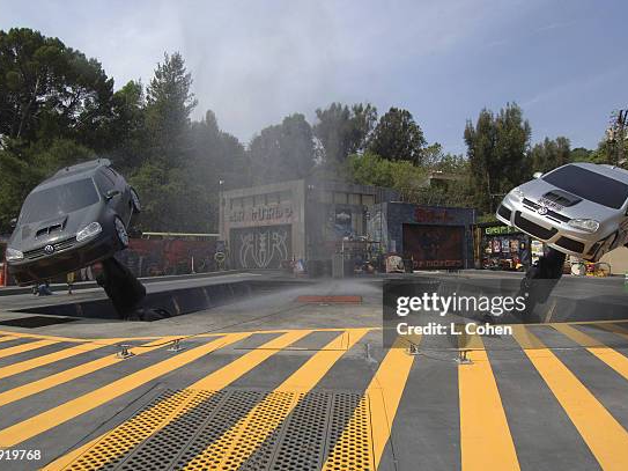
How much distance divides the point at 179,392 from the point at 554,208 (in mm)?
6475

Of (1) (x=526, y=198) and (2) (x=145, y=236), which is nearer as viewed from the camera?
(1) (x=526, y=198)

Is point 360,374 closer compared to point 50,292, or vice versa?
point 360,374

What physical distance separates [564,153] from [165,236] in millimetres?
40559

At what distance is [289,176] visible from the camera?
152 feet

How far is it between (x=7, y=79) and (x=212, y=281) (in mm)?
27925

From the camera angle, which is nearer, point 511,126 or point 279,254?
point 279,254

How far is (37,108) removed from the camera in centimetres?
3931

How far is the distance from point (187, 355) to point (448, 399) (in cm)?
376

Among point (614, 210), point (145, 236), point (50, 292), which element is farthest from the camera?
point (145, 236)

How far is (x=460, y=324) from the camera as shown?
7262mm

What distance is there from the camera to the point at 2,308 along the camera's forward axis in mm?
13734

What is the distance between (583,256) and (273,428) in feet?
19.9

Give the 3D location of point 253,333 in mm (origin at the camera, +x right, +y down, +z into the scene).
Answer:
(-1077, 1763, 8185)

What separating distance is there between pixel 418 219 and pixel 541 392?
3014cm

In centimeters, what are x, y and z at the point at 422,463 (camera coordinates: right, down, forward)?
(81, 170, 340)

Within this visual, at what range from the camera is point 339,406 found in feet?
14.8

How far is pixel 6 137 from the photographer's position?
36.8 metres

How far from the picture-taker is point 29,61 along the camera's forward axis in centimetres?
3787

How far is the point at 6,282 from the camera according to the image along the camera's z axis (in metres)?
21.9

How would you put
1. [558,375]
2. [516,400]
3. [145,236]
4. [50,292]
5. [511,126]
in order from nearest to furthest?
1. [516,400]
2. [558,375]
3. [50,292]
4. [145,236]
5. [511,126]

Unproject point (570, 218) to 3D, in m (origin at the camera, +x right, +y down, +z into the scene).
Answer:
(4.18, -0.28, 7.36)

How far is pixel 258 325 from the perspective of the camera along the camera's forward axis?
30.0 feet
